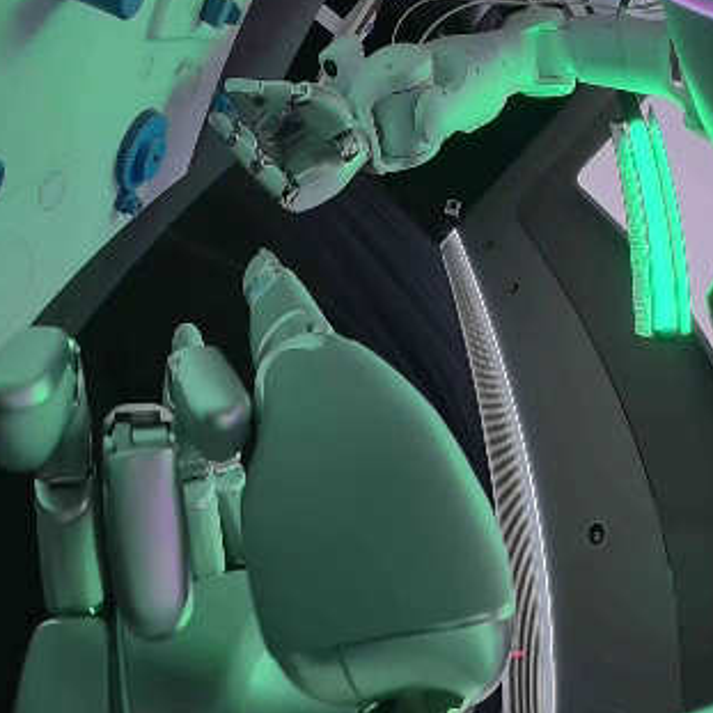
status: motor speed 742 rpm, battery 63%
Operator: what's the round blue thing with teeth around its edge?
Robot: a gear
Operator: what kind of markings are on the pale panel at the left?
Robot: it has faint thin circle outlines on it.
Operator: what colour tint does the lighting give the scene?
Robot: a green tint
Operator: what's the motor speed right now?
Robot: the motor speed is 742 rpm.
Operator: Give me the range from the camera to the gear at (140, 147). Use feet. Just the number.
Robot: 0.6
